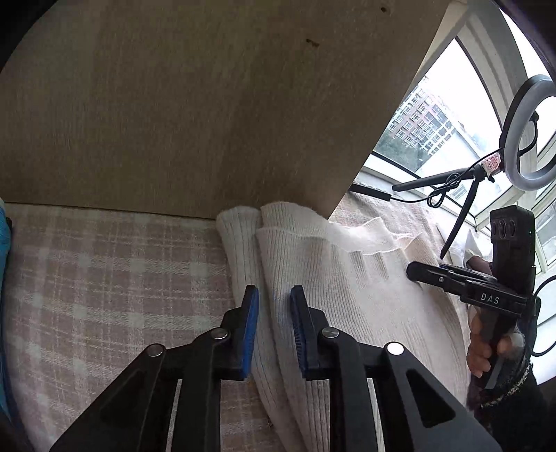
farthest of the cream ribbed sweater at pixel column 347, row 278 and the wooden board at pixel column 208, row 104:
the cream ribbed sweater
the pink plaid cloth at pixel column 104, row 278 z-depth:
10.7 centimeters
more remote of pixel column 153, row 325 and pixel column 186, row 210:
pixel column 186, row 210
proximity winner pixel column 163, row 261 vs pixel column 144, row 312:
pixel column 144, row 312
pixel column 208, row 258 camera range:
14.5 centimeters
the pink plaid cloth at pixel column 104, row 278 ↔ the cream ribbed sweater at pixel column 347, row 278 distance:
17.1 centimeters
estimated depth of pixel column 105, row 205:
12.6 centimeters
